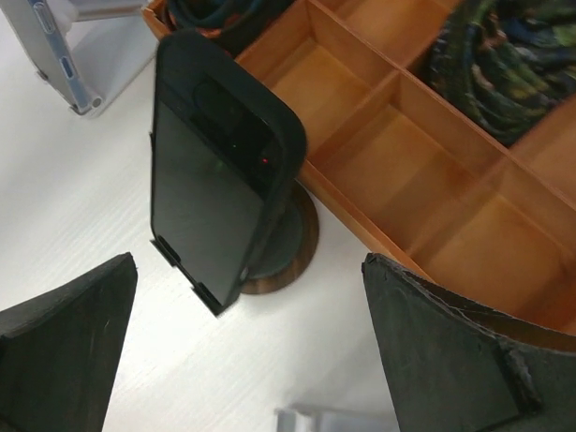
Input: From the camera, how far is the point at (277, 363)?
[A] 57 centimetres
[B] 28 centimetres
[C] 117 centimetres
[D] 239 centimetres
Output: [B]
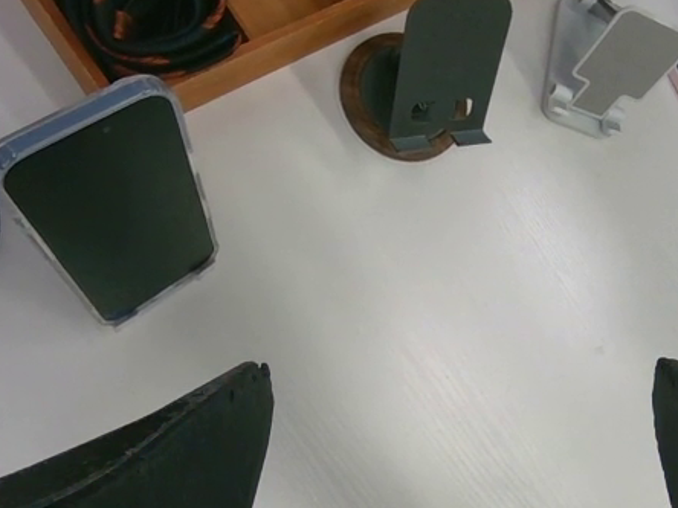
Input: From the camera, how far is the point at (419, 382)?
[A] 44 centimetres
[B] 191 centimetres
[C] 92 centimetres
Output: [A]
